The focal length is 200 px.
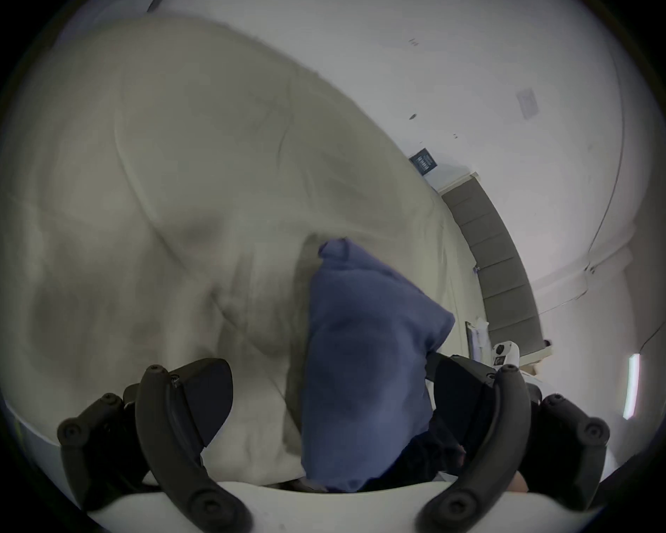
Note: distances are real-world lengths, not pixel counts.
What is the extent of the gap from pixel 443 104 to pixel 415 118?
18.9 centimetres

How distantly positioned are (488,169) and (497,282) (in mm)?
902

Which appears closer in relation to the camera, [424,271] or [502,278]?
[424,271]

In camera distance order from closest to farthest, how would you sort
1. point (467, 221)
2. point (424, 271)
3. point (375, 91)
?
1. point (424, 271)
2. point (375, 91)
3. point (467, 221)

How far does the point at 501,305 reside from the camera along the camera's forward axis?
2.372 feet

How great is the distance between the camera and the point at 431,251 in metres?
0.445

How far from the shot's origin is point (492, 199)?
127.2cm

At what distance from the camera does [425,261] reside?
1.235 ft

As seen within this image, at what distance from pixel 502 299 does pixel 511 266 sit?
0.600ft

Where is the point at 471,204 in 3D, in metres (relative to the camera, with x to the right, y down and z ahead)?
(0.847, -0.383, 0.998)

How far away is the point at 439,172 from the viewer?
119.6 cm

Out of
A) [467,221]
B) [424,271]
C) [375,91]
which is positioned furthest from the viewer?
[467,221]

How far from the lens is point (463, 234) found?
980 millimetres

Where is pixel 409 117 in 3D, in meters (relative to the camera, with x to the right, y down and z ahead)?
(0.430, -0.837, 0.869)

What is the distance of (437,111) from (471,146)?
1.194 feet

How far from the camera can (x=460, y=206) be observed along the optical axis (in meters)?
1.045

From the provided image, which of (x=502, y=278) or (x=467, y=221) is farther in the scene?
(x=467, y=221)

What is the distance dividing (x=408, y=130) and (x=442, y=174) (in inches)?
17.81

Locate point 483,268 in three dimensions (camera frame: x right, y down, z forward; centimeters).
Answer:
(78.2, 1.1, 85.3)

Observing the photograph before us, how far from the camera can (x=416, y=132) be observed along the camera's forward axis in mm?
948

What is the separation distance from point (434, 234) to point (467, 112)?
3.105ft

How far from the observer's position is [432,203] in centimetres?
69.5
